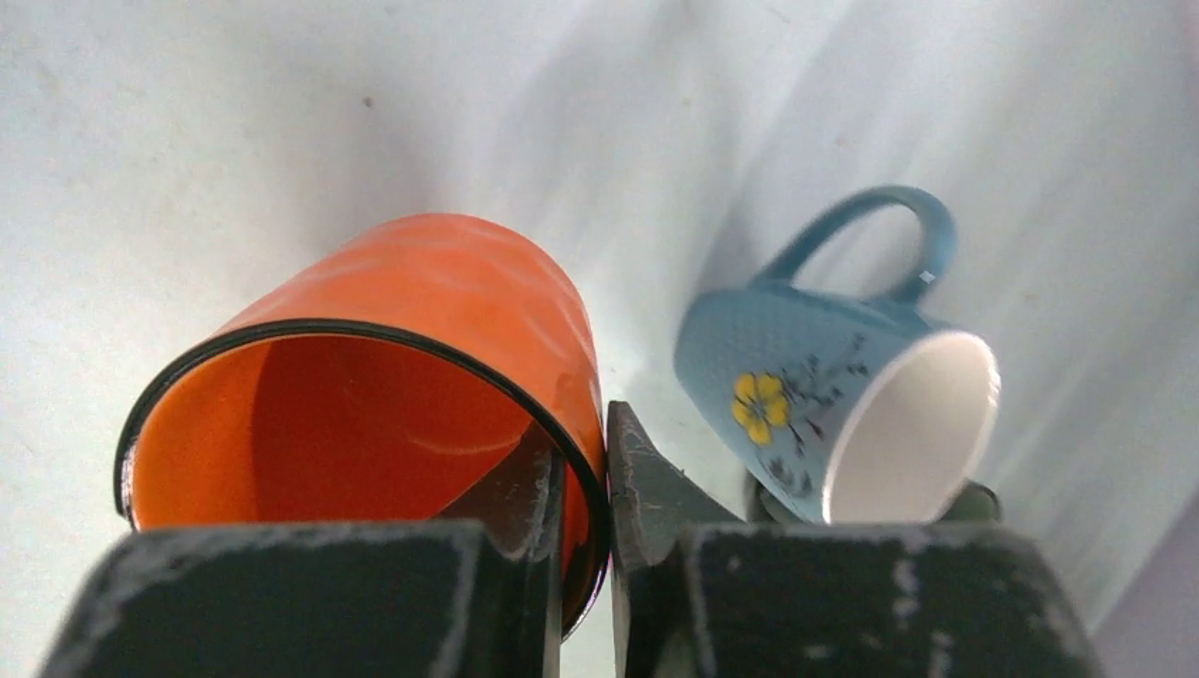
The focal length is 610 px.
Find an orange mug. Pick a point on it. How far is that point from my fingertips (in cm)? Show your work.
Where the fingertips would meet: at (596, 414), depth ≈ 14.9 cm
Orange mug: at (364, 391), depth ≈ 17.7 cm
Ahead = object depth - fingertip depth = 17.7 - 14.9 = 2.8 cm
Right of the fingertips ≈ -6.8 cm
Down from the fingertips ≈ -0.3 cm
Total distance = sqrt(ahead^2 + right^2 + down^2) = sqrt(2.8^2 + (-6.8)^2 + (-0.3)^2) = 7.4 cm
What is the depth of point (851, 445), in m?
0.238
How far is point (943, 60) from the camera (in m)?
0.286
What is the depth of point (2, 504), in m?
0.175
